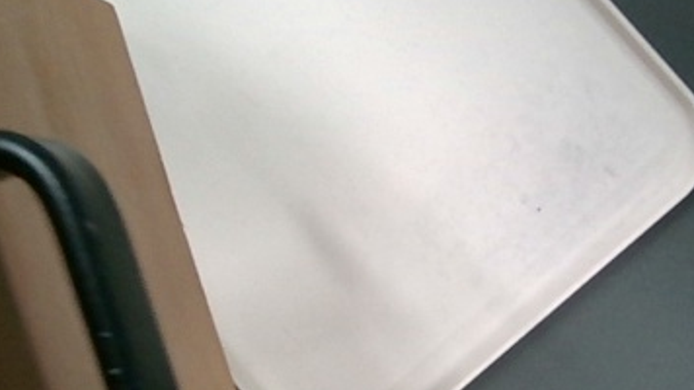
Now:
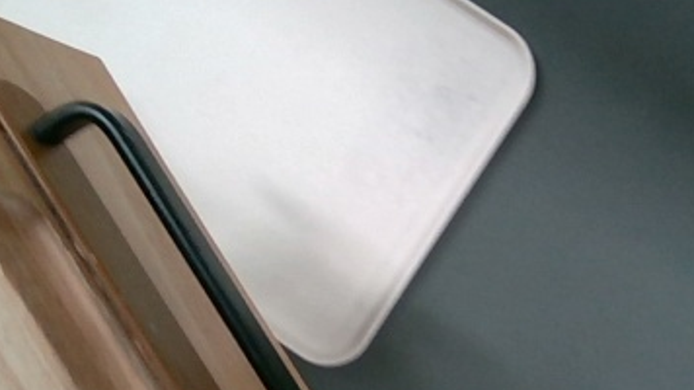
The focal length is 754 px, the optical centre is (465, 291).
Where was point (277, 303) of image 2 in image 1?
[279, 368]
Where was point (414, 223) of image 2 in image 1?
[488, 313]
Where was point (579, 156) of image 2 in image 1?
out of view
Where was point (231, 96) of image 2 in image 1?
[286, 81]
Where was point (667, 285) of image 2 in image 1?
out of view
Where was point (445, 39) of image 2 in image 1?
[596, 83]
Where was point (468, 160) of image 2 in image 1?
[583, 252]
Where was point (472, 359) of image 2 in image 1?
out of view
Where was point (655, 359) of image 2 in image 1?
out of view
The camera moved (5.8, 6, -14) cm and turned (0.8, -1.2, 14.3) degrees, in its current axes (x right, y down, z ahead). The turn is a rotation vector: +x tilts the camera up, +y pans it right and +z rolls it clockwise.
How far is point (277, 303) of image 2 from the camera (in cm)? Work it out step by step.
Same point in image 1: (279, 368)
Lens distortion: small
Corrected for the turn = (279, 368) rotated by (-0.8, 1.2, -14.3) degrees = (321, 420)
Shift in y = 420 - 303 = 117 px
Pixels from centre = 420 - 291 = 129 px
Depth = (focal length * move down - pixels from centre * move ahead) / shift = (754 * 6 - 129 * (-14)) / 117 = (4524 - (-1806)) / 117 = 6330 / 117 = 54.1 cm
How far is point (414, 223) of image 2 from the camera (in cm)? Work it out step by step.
Same point in image 1: (488, 313)
Lens distortion: small
Corrected for the turn = (488, 313) rotated by (-0.8, 1.2, -14.3) degrees = (510, 315)
Shift in x = 510 - 414 = 96 px
Pixels from centre = 510 - 465 = 45 px
Depth = (focal length * move right - pixels from centre * move ahead) / shift = (754 * 5.8 - 45 * (-14)) / 96 = (4373.2 - (-630)) / 96 = 5003.2 / 96 = 52.1 cm
